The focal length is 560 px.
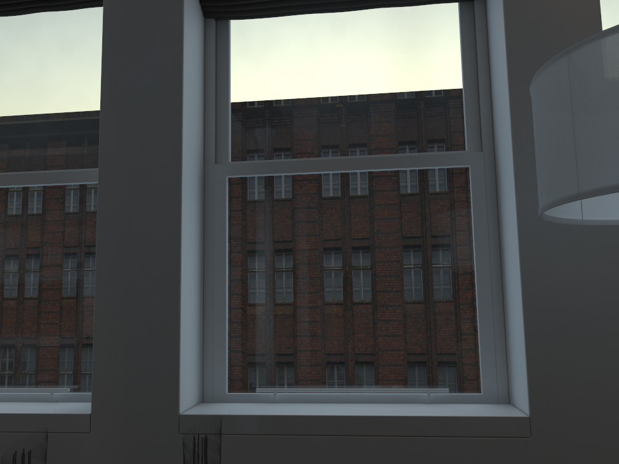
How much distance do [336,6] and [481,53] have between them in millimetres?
758

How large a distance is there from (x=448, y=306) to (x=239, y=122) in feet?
4.57

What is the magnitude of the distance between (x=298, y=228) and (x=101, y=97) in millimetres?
1108

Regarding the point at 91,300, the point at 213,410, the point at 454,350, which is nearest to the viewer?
the point at 213,410

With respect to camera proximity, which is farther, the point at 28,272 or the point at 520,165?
the point at 28,272

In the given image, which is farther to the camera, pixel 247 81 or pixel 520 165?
pixel 247 81

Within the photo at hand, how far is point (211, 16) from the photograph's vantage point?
2.93 meters

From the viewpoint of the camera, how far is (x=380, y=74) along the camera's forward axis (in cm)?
286

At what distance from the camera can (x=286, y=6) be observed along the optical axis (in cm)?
287

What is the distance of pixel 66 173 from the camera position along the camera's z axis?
2938 mm

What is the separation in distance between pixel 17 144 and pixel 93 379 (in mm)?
1421

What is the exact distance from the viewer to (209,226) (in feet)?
9.24

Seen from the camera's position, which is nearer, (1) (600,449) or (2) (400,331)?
(1) (600,449)

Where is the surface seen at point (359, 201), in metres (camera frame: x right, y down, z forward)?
(0.24, -0.15, 2.75)

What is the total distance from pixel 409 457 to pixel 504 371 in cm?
64

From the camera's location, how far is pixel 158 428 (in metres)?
2.39

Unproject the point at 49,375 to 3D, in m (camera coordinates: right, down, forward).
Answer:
(-1.31, 0.72, 2.82)

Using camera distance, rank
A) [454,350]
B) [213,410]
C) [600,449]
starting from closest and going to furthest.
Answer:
[600,449]
[213,410]
[454,350]

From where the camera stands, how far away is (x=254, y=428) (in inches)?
92.2

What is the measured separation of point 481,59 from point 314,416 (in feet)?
6.10

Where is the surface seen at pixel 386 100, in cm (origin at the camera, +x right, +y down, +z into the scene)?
(39, -66, 284)

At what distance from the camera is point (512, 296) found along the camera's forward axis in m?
2.44

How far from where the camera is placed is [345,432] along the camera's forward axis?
2.30 metres
